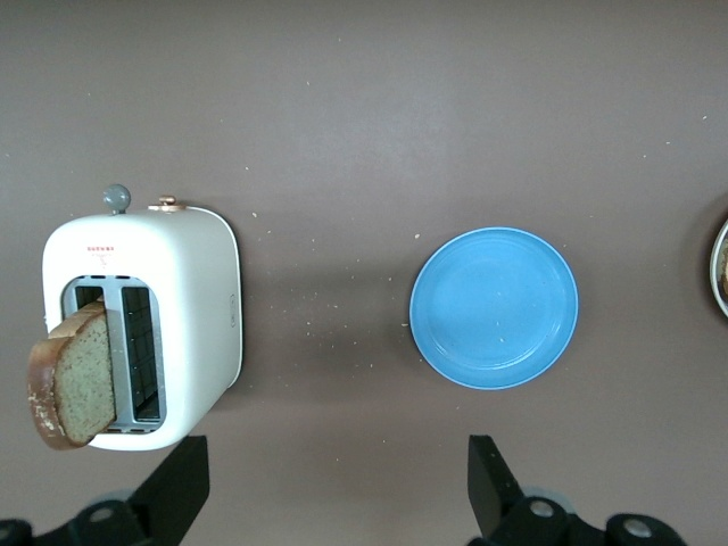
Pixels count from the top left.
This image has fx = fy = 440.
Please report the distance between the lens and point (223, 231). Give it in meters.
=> Roughly 0.502 meters.
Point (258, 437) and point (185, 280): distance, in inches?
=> I'd say 11.1 inches.
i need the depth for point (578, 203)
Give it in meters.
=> About 0.518 meters.
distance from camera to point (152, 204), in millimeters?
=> Estimated at 530 millimeters.
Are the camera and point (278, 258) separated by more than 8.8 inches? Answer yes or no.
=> yes
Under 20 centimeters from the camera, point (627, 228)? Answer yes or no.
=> no
